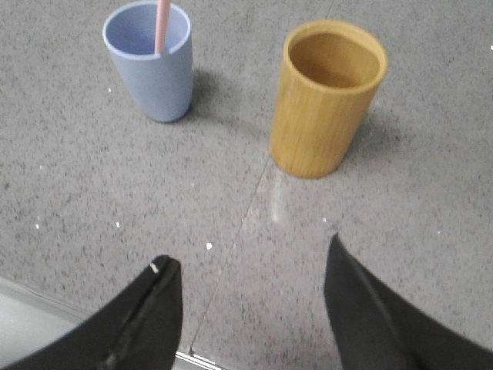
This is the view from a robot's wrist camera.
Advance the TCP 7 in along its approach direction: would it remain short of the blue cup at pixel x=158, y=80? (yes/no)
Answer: Yes.
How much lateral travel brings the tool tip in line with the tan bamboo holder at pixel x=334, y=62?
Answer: Right by 3.0 in.
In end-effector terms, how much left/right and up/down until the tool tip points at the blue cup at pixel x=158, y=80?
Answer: Left by 3.3 in and up by 1.2 in.
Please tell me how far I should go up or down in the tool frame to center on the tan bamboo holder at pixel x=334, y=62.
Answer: Up by 1.8 in.
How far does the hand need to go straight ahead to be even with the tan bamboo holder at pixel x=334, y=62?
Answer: 10.3 in.
